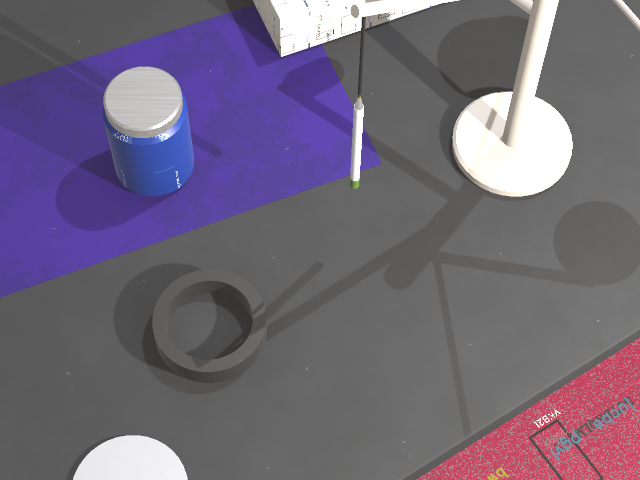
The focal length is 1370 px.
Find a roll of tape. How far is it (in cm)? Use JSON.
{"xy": [203, 286], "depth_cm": 122.4}
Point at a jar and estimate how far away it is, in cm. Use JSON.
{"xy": [148, 131], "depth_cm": 118.7}
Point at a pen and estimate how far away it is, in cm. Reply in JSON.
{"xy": [356, 143], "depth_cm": 112.1}
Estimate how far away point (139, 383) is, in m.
1.19
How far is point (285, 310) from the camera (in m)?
1.23
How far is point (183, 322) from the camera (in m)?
1.22
